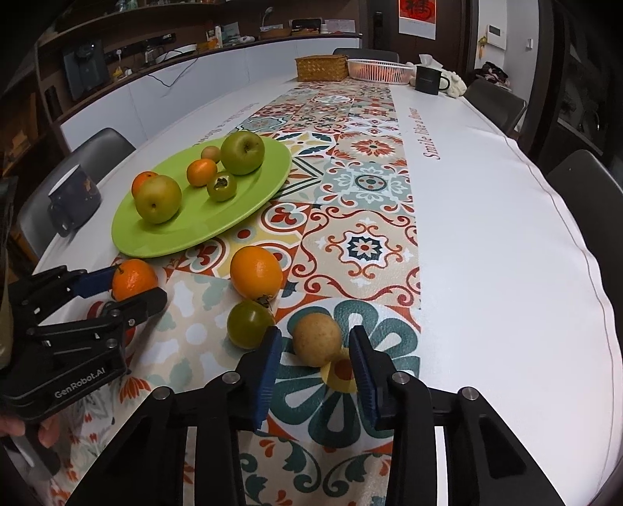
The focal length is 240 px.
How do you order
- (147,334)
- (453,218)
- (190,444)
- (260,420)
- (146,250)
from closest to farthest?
1. (260,420)
2. (190,444)
3. (147,334)
4. (146,250)
5. (453,218)

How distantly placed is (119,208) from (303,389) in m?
0.291

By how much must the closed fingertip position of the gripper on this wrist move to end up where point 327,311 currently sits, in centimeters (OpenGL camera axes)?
(0.7, 0.9, -2.2)

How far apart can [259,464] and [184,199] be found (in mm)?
256

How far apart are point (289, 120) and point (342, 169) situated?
20.9cm

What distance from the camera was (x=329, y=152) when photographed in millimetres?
281

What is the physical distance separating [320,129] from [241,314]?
1.061ft

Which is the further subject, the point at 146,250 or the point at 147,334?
the point at 146,250

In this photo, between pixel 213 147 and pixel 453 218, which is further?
pixel 213 147

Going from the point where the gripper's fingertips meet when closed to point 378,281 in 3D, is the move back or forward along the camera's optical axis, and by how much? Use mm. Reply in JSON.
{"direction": "forward", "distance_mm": 34}

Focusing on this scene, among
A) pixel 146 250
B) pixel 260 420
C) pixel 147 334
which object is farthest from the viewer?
pixel 146 250

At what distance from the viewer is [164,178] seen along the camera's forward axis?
187mm

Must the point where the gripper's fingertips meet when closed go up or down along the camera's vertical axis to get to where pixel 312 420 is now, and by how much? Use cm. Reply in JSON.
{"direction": "down", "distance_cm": 4.6}

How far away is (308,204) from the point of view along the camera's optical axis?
8.53 inches

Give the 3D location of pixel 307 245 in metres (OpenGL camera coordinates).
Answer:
(-0.006, 0.017, -0.186)

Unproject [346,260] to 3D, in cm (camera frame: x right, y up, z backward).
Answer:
(2.3, 0.5, -17.6)

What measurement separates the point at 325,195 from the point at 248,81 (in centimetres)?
202.9

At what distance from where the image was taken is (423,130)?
338 millimetres

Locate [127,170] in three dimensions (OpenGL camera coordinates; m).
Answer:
(-0.383, 0.200, -0.348)

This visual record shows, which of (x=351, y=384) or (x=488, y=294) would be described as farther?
(x=488, y=294)

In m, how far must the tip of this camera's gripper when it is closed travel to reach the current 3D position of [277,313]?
0.036

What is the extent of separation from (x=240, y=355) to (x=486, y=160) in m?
0.416

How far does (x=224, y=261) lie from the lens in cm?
18.1

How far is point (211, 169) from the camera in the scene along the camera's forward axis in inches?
9.18

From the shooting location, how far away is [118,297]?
135mm

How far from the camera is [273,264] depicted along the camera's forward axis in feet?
0.476

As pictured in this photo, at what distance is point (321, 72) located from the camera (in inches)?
24.83
